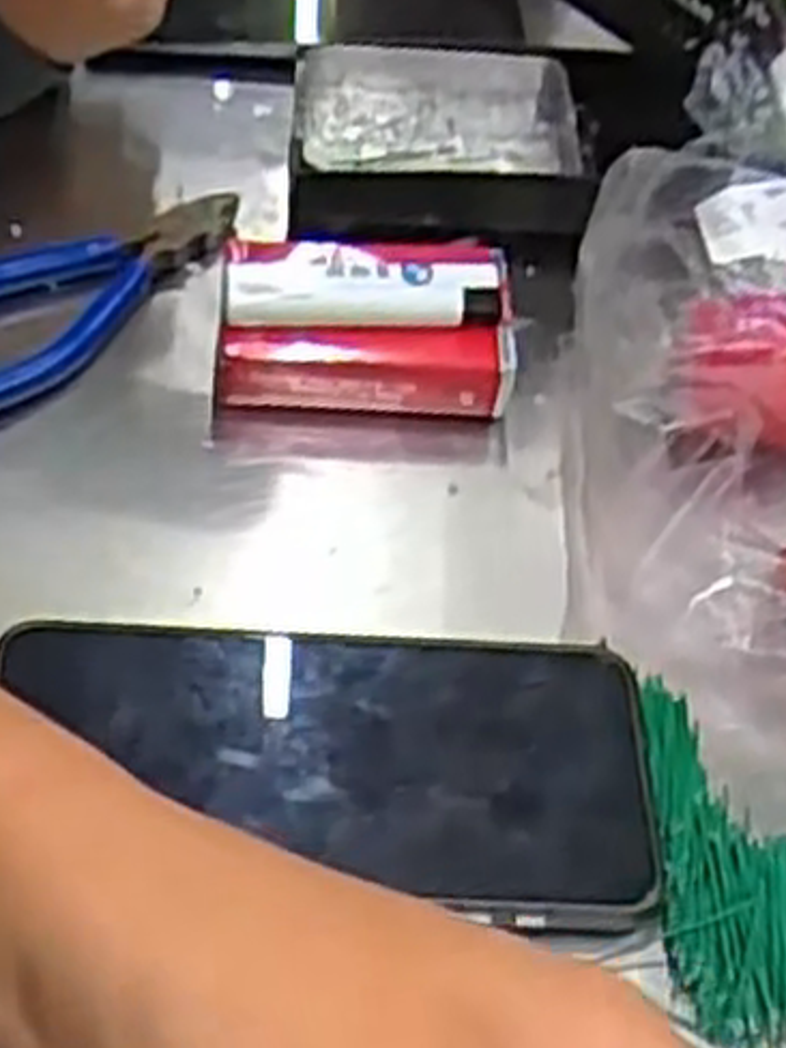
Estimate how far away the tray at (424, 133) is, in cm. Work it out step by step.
Endpoints: (289, 141), (586, 155)
True size ≈ 9.9 cm
Size in pixels = √((586 − 289)² + (155 − 141)²) = 297 px
Focal length ≈ 1520 px
Distance = focal length × true size / size in pixels = 1520 × 9.9 / 297 = 50.7 cm
